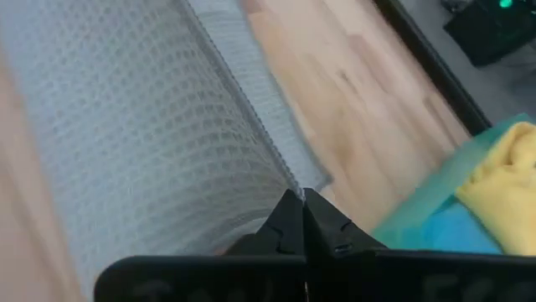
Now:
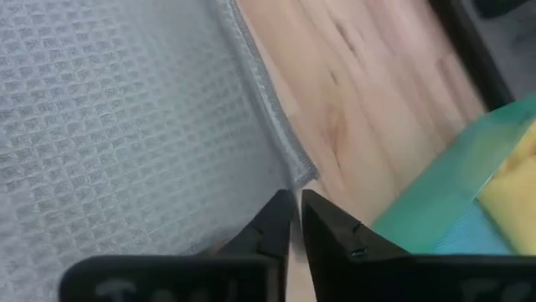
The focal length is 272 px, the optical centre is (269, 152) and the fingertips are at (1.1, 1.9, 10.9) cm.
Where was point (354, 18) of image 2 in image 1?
[355, 68]
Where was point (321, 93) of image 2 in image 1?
[330, 121]
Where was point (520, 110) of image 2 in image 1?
[496, 131]
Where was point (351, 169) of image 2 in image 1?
[357, 180]
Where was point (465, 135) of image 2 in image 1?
[452, 155]
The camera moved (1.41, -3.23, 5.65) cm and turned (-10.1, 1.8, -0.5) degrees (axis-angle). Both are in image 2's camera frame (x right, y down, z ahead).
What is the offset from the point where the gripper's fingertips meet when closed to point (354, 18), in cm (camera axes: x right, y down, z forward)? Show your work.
Same point in image 1: (355, 68)
Lens distortion: small
With the camera's turn undone = (355, 68) rotated by (10.1, -1.8, 0.5) degrees = (353, 14)
Parallax in y = 14 - 18 = -4 px, too small to triangulate
Estimated depth ≈ 24.8 cm
Right of the camera = (x - centre x) × depth / focal length = (354 - 269) × 24.8 / 272 = 7.8 cm
Down from the camera = (y - centre y) × depth / focal length = (18 - 152) × 24.8 / 272 = -12.2 cm
Offset = (right, down, depth) - fingertips = (7.8, -12.2, 24.8) - (1.1, 1.9, 10.9) = (6.7, -14.1, 13.9) cm
Would the fingertips close on that exact spot? no
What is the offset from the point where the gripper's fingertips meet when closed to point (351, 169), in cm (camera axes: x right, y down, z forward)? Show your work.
Same point in image 1: (357, 180)
Lens distortion: small
With the camera's turn undone = (357, 180) rotated by (10.1, -1.8, 0.5) degrees = (347, 133)
Parallax in y = 133 - 169 = -36 px
Pixels from centre = 133 - 152 = -19 px
Depth = (focal length × move down - pixels from centre × move ahead) / parallax = (272 × (-3.23) - (-19) × 5.65) / (-36) = (-878.56 - (-107.35)) / (-36) = -771.21 / (-36) = 21.4 cm
Right of the camera = (x - centre x) × depth / focal length = (351 - 269) × 21.4 / 272 = 6.5 cm
Down from the camera = (y - centre y) × depth / focal length = (169 - 152) × 21.4 / 272 = 1.3 cm
Offset = (right, down, depth) - fingertips = (6.5, 1.3, 21.4) - (1.1, 1.9, 10.9) = (5.4, -0.6, 10.5) cm
Would the fingertips close on that exact spot? no
